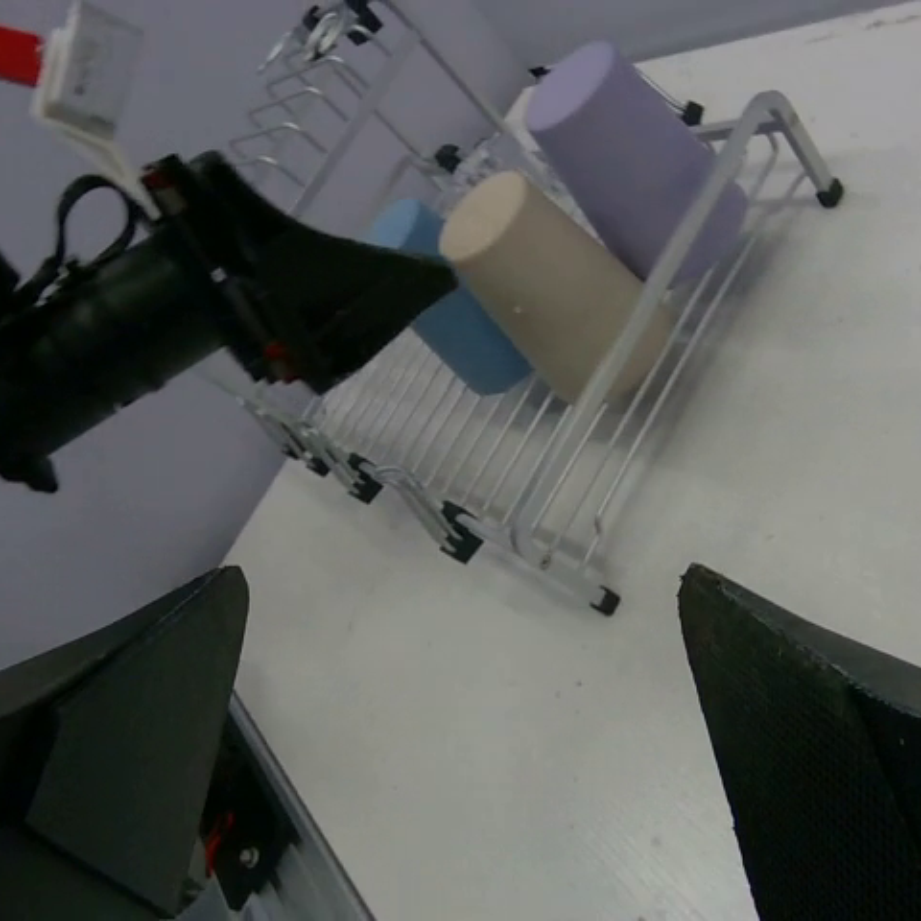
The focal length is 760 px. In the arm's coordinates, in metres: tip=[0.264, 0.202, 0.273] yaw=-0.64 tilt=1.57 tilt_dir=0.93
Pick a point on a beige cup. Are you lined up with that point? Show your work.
Beige cup: pixel (551, 286)
Going straight down, the gripper lands at: (892, 828)
Offset right in the image ≈ -0.042 m
Offset up in the image ≈ 0.249 m
Image right, in the arm's axes = (cos(yaw), sin(yaw)) = (cos(-0.64), sin(-0.64)) = (0.802, -0.597)
Image up, in the arm's axes = (-sin(yaw), cos(yaw)) = (0.597, 0.802)
Move = offset right × image right + offset up × image up = -0.042 × (0.802, -0.597) + 0.249 × (0.597, 0.802) = (0.115, 0.225) m
Goal = tip + move = (0.264, 0.202) + (0.115, 0.225) = (0.379, 0.427) m
Length of the move = √(0.115² + 0.225²) = 0.253 m
Lined up (within 0.02 m)? 0.253 ≥ 0.02, so no
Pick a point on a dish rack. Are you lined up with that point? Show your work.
Dish rack: pixel (495, 446)
Going straight down, the gripper lands at: (892, 828)
Offset right in the image ≈ -0.185 m
Offset up in the image ≈ 0.306 m
Image right, in the arm's axes = (cos(yaw), sin(yaw)) = (cos(-0.64), sin(-0.64)) = (0.802, -0.597)
Image up, in the arm's axes = (-sin(yaw), cos(yaw)) = (0.597, 0.802)
Move = offset right × image right + offset up × image up = -0.185 × (0.802, -0.597) + 0.306 × (0.597, 0.802) = (0.034, 0.356) m
Goal = tip + move = (0.264, 0.202) + (0.034, 0.356) = (0.298, 0.558) m
Length of the move = √(0.034² + 0.356²) = 0.358 m
Lined up (within 0.02 m)? 0.358 ≥ 0.02, so no
